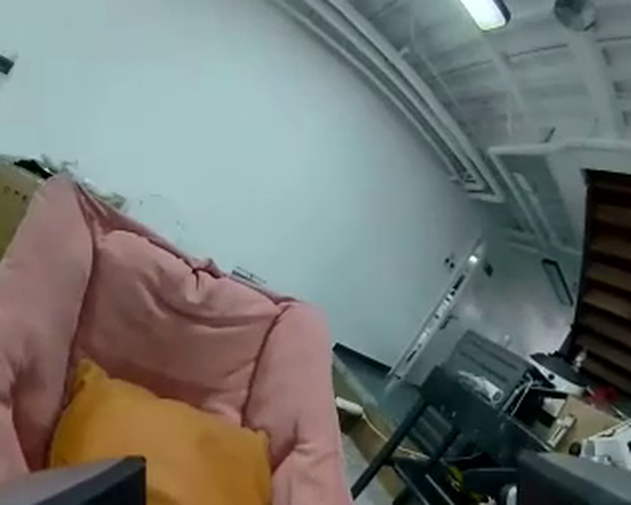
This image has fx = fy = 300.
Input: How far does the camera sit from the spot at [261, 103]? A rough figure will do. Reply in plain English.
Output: Around 226 cm.
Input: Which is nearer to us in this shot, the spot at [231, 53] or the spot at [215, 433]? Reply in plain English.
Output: Should be the spot at [215, 433].
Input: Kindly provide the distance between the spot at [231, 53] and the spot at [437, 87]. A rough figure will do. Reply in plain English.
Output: roughly 169 cm
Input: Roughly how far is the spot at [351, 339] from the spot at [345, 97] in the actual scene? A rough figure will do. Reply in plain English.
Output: 225 cm or so.
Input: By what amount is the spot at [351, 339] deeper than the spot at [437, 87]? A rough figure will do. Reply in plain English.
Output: The gap is 48 cm.
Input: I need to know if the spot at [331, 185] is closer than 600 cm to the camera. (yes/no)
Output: yes
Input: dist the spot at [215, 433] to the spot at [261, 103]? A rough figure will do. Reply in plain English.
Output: Roughly 234 cm.
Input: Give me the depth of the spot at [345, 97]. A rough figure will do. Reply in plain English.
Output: 251 cm or so.
